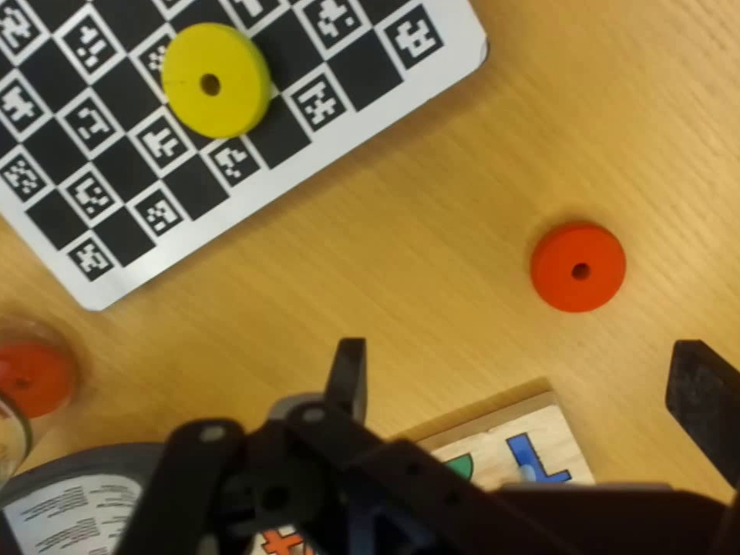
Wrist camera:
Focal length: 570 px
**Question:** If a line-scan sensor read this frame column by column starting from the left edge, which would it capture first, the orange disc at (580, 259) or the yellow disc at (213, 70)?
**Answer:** the yellow disc

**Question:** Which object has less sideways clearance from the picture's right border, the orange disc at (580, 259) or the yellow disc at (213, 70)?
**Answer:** the orange disc

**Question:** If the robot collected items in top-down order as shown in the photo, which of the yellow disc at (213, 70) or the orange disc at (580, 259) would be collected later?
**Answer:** the orange disc

